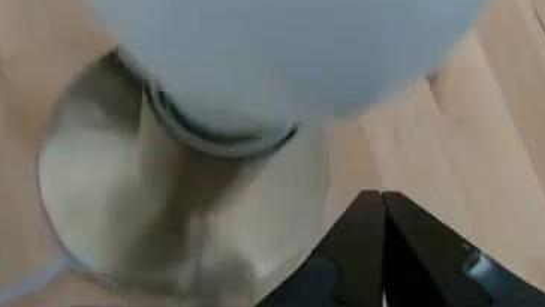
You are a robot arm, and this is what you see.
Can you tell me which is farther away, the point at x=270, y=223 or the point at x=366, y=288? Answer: The point at x=270, y=223.
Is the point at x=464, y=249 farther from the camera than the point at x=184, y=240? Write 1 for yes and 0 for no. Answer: 0
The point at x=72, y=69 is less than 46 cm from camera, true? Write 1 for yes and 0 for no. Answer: 1
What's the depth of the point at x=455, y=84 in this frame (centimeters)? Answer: 23.8 cm.
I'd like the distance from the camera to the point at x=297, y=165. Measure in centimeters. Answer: 20.2 cm.
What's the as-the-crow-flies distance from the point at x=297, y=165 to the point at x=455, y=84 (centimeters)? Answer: 9.9 cm.
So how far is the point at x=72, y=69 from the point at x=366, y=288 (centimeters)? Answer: 16.3 cm.
